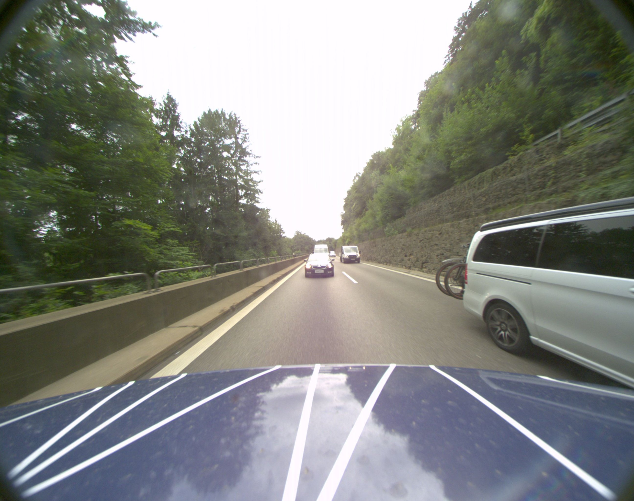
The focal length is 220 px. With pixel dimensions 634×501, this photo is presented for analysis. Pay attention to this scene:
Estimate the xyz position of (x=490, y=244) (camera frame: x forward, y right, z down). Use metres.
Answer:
(3.57, 2.76, -0.14)

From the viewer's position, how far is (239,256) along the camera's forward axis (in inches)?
903

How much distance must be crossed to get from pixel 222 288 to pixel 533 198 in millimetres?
11076

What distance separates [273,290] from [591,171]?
1139 centimetres

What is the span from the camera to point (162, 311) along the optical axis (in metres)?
4.35

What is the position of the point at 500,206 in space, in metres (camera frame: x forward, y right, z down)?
(9.00, 7.37, -1.89)

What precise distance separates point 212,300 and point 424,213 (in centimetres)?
1625

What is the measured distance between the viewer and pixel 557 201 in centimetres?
672

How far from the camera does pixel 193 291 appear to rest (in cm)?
541

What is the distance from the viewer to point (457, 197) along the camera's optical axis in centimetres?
1382

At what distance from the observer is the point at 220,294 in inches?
269

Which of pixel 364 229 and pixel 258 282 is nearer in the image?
pixel 258 282

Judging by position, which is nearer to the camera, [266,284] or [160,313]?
[160,313]

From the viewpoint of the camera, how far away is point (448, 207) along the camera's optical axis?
1384cm

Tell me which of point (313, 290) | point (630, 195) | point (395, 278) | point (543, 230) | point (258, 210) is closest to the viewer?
point (543, 230)

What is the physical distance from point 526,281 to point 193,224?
2139 centimetres

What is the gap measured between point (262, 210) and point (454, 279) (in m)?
30.7

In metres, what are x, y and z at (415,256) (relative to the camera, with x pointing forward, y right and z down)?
(14.97, 6.57, 0.23)

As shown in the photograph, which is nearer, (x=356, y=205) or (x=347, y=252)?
(x=347, y=252)

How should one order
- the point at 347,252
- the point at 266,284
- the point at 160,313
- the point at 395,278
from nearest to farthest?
the point at 160,313
the point at 266,284
the point at 395,278
the point at 347,252

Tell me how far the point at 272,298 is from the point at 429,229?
35.6 ft

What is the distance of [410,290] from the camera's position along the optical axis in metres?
8.72

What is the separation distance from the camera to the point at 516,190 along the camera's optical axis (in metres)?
9.09
